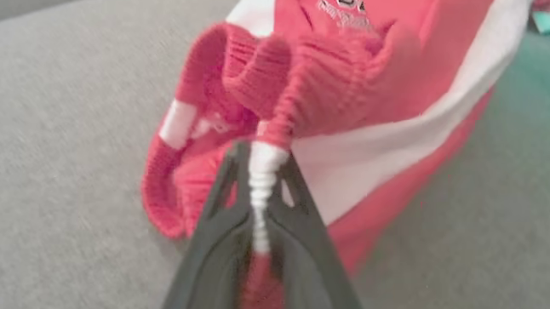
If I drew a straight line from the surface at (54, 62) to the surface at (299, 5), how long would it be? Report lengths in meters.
0.177m
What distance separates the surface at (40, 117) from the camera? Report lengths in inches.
9.2in
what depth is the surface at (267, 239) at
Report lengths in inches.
3.2in
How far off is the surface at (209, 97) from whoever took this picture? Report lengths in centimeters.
19.1cm
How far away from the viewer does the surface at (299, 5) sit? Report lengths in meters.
0.298m
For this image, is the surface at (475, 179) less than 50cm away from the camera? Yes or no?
Yes
